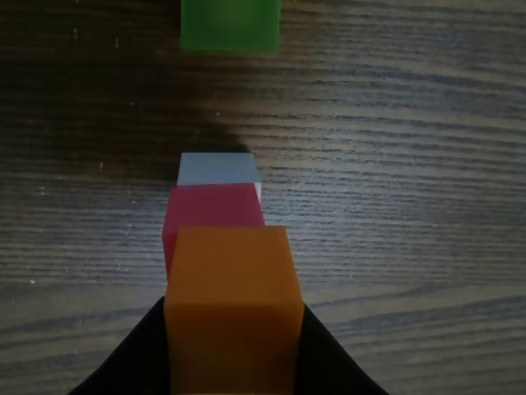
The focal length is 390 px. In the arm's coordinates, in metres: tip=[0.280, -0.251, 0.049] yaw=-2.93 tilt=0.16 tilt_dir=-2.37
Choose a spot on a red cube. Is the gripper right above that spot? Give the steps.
Red cube: pixel (209, 211)
Where the gripper would land: (227, 323)
Error right in the image: about -0.003 m
Error up in the image: about 0.021 m
Image right, in the arm's axes = (cos(yaw), sin(yaw)) = (cos(-2.93), sin(-2.93)) = (-0.978, -0.210)
Image up, in the arm's axes = (-sin(yaw), cos(yaw)) = (0.210, -0.978)
Move = error right * image right + error up * image up = -0.003 * (-0.978, -0.210) + 0.021 * (0.210, -0.978) = (0.007, -0.020) m
New position = tip + move = (0.280, -0.251) + (0.007, -0.020) = (0.287, -0.271) m
Distance to move = sqrt(0.007^2 + (-0.020)^2) = 0.021 m
Lined up (within 0.02 m)? 0.021 >= 0.02, so no
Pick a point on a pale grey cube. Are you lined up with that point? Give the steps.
Pale grey cube: pixel (218, 170)
Where the gripper would land: (227, 323)
Error right in the image: about 0.001 m
Error up in the image: about 0.023 m
Image right, in the arm's axes = (cos(yaw), sin(yaw)) = (cos(-2.93), sin(-2.93)) = (-0.978, -0.210)
Image up, in the arm's axes = (-sin(yaw), cos(yaw)) = (0.210, -0.978)
Move = error right * image right + error up * image up = 0.001 * (-0.978, -0.210) + 0.023 * (0.210, -0.978) = (0.004, -0.023) m
New position = tip + move = (0.280, -0.251) + (0.004, -0.023) = (0.284, -0.274) m
Distance to move = sqrt(0.004^2 + (-0.023)^2) = 0.023 m
Lined up (within 0.02 m)? 0.023 >= 0.02, so no
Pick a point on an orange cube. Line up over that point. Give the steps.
Orange cube: pixel (233, 304)
Where the gripper would land: (227, 323)
Error right in the image: about 0.001 m
Error up in the image: about 0.018 m
Image right, in the arm's axes = (cos(yaw), sin(yaw)) = (cos(-2.93), sin(-2.93)) = (-0.978, -0.210)
Image up, in the arm's axes = (-sin(yaw), cos(yaw)) = (0.210, -0.978)
Move = error right * image right + error up * image up = 0.001 * (-0.978, -0.210) + 0.018 * (0.210, -0.978) = (0.003, -0.018) m
New position = tip + move = (0.280, -0.251) + (0.003, -0.018) = (0.283, -0.269) m
Distance to move = sqrt(0.003^2 + (-0.018)^2) = 0.018 m
Lined up to begin with (within 0.02 m)? 0.018 < 0.02, so yes
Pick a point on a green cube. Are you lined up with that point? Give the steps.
Green cube: pixel (233, 3)
Where the gripper would land: (227, 323)
Error right in the image: about 0.006 m
Error up in the image: about 0.073 m
Image right, in the arm's axes = (cos(yaw), sin(yaw)) = (cos(-2.93), sin(-2.93)) = (-0.978, -0.210)
Image up, in the arm's axes = (-sin(yaw), cos(yaw)) = (0.210, -0.978)
Move = error right * image right + error up * image up = 0.006 * (-0.978, -0.210) + 0.073 * (0.210, -0.978) = (0.009, -0.073) m
New position = tip + move = (0.280, -0.251) + (0.009, -0.073) = (0.289, -0.324) m
Distance to move = sqrt(0.009^2 + (-0.073)^2) = 0.074 m
Lined up (within 0.02 m)? 0.074 >= 0.02, so no
